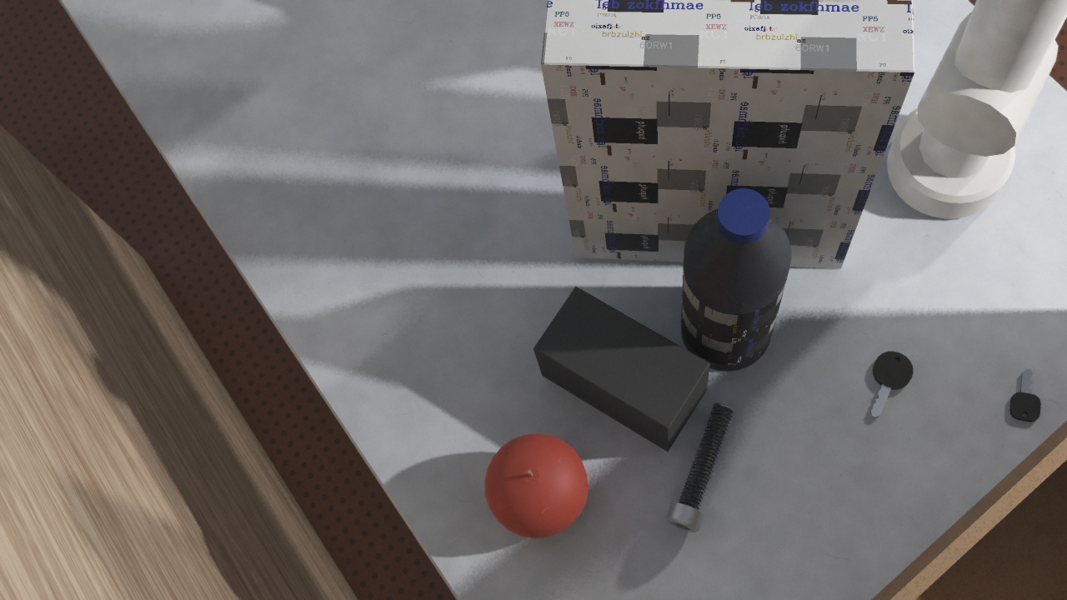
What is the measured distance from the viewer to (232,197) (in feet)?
3.09

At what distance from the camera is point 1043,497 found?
0.79 m

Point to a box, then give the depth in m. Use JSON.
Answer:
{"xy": [722, 116], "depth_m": 0.672}

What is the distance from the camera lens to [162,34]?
100.8cm

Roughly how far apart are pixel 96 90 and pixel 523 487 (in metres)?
1.29

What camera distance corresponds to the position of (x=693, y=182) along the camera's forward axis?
29.71 inches

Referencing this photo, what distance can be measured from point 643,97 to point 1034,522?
404mm

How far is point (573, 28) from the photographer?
642mm

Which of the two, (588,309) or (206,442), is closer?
(588,309)

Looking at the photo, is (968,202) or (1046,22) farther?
(968,202)

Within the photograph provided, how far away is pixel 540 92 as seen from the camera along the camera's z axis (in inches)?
37.30

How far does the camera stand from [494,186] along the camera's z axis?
92.1cm

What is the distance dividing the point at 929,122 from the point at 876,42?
18.1 centimetres

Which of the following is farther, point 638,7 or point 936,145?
point 936,145

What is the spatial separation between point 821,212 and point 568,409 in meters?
0.23

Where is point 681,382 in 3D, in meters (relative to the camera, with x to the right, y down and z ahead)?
(0.100, 0.055, 0.780)

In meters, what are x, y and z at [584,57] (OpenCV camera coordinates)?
(0.028, -0.133, 0.635)

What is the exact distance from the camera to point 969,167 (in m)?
0.83
